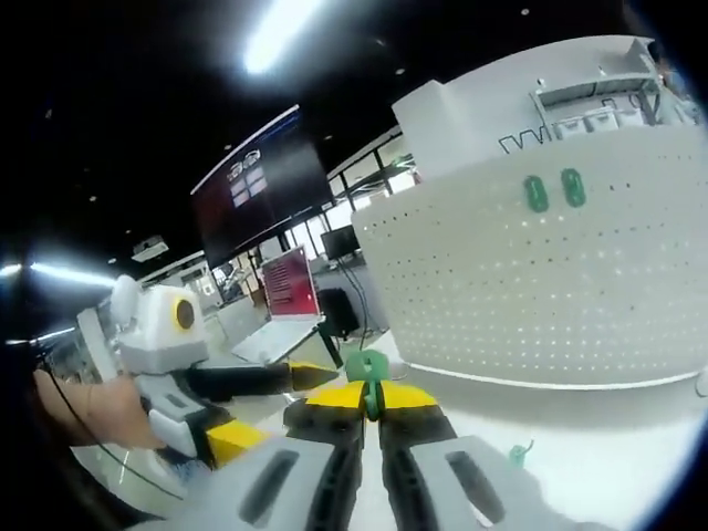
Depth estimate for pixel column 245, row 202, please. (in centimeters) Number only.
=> 67.4
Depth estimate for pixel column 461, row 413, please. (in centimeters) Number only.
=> 32.6
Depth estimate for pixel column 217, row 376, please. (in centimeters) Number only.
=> 14.8
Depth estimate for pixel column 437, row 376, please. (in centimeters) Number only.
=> 45.0
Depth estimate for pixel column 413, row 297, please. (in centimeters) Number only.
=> 43.2
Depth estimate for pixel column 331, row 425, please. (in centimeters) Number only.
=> 6.4
